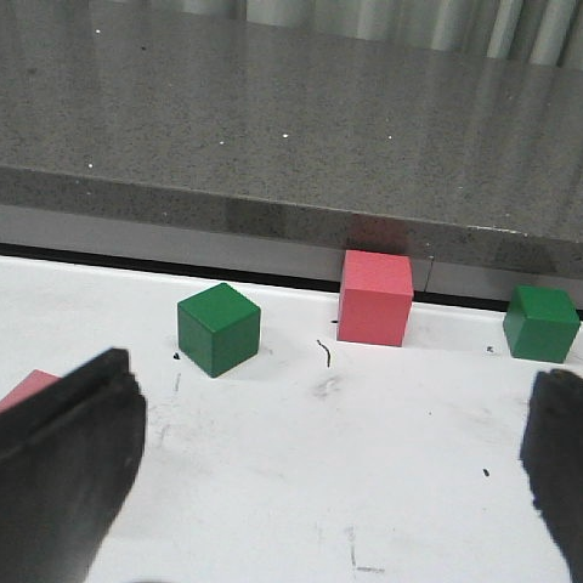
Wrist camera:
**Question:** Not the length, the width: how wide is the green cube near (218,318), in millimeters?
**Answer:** Around 76 millimeters across.

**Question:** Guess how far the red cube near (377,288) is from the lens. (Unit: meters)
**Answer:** 0.506 meters from the camera.

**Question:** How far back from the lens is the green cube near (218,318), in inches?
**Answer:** Estimated at 18.3 inches.

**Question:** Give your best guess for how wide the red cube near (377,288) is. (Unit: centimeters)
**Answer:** The red cube near (377,288): about 6.0 centimeters.

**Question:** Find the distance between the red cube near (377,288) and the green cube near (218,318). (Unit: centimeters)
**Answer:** I'd say 13.4 centimeters.

